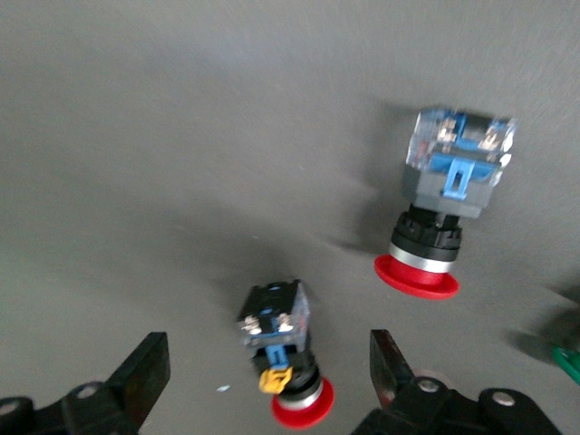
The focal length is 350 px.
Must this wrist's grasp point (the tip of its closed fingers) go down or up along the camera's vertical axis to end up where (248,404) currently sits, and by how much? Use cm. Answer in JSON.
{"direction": "down", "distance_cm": 6.6}

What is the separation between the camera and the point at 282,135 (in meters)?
0.17

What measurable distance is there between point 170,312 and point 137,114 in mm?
122

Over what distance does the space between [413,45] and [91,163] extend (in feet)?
0.58

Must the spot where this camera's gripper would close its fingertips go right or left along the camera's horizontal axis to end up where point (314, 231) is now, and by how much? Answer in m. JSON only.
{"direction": "right", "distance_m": 0.022}

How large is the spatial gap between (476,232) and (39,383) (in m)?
0.32

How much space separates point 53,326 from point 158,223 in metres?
0.12

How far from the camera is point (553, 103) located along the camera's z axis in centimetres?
15.3

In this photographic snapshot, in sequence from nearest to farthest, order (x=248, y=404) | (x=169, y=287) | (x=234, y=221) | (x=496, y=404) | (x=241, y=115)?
1. (x=496, y=404)
2. (x=241, y=115)
3. (x=234, y=221)
4. (x=169, y=287)
5. (x=248, y=404)

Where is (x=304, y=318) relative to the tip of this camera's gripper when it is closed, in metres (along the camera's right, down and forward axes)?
(0.017, -0.008, 0.031)

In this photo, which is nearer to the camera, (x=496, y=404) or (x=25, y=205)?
(x=496, y=404)

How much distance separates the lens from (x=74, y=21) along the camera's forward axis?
6.65 inches

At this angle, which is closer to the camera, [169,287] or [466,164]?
[466,164]

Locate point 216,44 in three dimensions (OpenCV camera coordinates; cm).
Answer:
(-3.6, -8.3, 16.4)

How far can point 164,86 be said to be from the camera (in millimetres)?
174

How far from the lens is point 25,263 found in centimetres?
22.7

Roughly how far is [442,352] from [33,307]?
0.886 feet

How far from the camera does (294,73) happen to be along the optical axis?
16.4 centimetres

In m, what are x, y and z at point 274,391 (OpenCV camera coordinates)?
(-0.009, 0.084, 0.174)

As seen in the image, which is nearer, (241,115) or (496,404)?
(496,404)

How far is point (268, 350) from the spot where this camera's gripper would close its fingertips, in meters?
0.008

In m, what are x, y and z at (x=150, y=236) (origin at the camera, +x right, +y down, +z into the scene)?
(-0.084, 0.009, 0.206)

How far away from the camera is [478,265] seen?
0.604 feet

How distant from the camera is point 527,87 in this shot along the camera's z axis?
15.2 centimetres

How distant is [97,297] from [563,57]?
28.2cm

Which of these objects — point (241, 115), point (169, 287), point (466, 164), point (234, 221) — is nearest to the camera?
point (466, 164)

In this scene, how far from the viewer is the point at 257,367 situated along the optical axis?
0.18 m
